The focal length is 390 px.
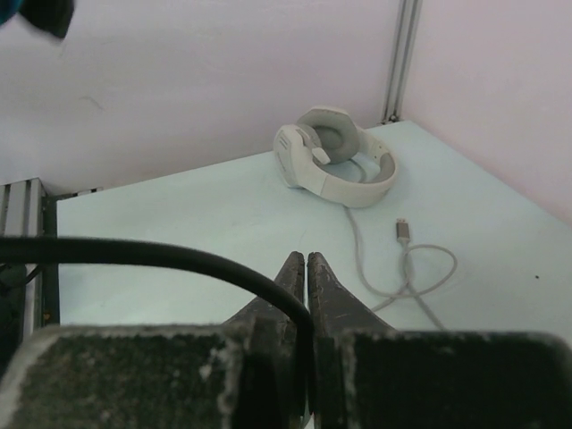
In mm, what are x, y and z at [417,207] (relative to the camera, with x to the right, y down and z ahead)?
(212, -11, 607)

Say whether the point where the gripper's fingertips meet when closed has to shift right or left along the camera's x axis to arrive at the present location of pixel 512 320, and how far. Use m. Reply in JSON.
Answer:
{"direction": "right", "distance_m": 0.263}

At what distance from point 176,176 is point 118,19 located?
252 mm

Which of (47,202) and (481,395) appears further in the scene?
(47,202)

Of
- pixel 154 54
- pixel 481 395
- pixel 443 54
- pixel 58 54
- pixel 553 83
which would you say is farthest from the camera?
pixel 443 54

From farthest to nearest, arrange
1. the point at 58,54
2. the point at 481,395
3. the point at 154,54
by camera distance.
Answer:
the point at 154,54, the point at 58,54, the point at 481,395

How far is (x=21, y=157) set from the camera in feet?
2.113

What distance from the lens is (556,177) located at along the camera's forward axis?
57.4cm

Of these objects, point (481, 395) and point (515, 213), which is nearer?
point (481, 395)

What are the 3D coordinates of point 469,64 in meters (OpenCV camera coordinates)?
(0.331, -0.269, 0.671)

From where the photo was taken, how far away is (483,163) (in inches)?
27.41

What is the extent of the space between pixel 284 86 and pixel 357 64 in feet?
0.554

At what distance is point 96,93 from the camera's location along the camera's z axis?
2.078 feet

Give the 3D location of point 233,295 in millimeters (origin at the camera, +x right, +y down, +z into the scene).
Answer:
(-64, 100, 479)

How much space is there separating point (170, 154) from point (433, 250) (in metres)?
0.507

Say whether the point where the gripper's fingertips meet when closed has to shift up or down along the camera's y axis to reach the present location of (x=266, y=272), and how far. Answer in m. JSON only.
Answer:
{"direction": "down", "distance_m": 0.057}

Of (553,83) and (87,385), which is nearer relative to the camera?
(87,385)

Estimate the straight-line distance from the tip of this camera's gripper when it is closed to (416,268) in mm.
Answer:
401

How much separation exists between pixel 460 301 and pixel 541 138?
1.037 ft

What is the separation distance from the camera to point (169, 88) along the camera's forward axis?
0.674 m

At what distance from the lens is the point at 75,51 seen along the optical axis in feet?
1.927

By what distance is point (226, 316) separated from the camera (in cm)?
45.5

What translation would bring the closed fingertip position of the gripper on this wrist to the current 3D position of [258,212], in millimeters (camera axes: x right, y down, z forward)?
(-49, -21, 451)

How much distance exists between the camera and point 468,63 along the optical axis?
2.196 ft

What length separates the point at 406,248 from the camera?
535 millimetres

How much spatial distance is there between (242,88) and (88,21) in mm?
262

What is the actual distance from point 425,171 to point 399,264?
9.77 inches
